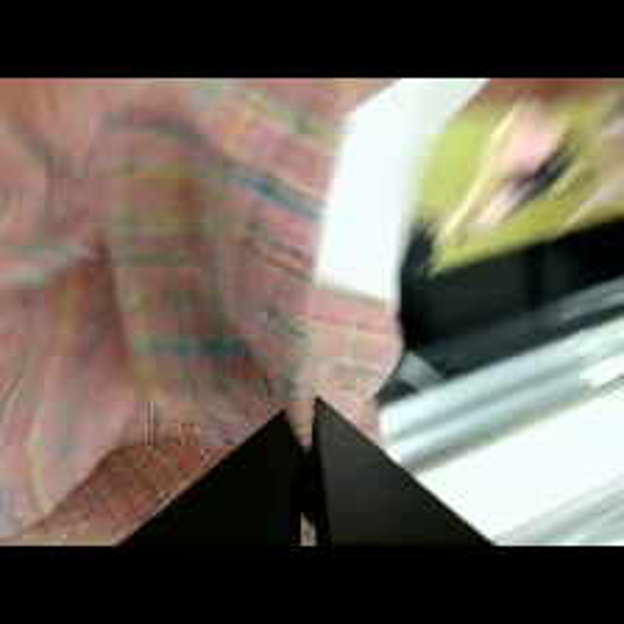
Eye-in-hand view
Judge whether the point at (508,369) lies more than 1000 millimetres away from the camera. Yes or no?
no
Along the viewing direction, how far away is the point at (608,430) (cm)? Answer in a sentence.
The range from the camera to the point at (608,430) is 46.5 centimetres.
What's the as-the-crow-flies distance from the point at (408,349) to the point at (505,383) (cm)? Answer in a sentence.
distance from the point at (408,349) to the point at (505,383) is roughly 7.7 centimetres
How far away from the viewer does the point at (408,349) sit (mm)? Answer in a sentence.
The distance from the camera to the point at (408,349) is 389 millimetres.
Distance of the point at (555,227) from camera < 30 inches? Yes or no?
yes
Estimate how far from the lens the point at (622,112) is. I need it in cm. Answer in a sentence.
The point at (622,112) is at a depth of 38.6 centimetres.
